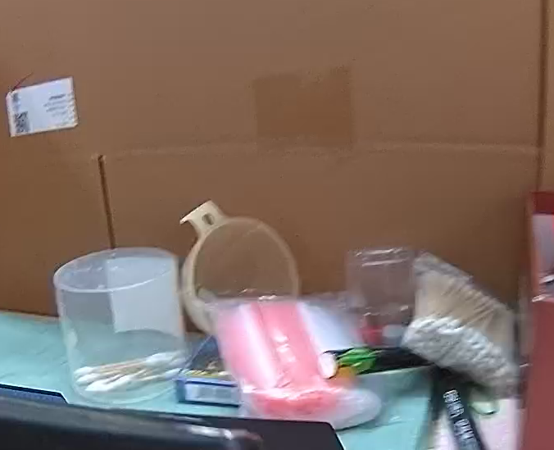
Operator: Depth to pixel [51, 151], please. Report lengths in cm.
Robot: I'd say 50.4cm.
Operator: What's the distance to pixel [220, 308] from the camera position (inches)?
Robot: 15.4in, roughly.
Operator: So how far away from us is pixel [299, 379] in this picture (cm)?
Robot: Estimated at 32.9cm.
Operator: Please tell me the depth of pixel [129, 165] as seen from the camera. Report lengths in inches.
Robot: Depth: 18.9in.
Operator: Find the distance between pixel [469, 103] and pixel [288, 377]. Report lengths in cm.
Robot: Around 21.1cm, point to point.
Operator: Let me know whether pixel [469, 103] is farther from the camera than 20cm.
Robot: yep
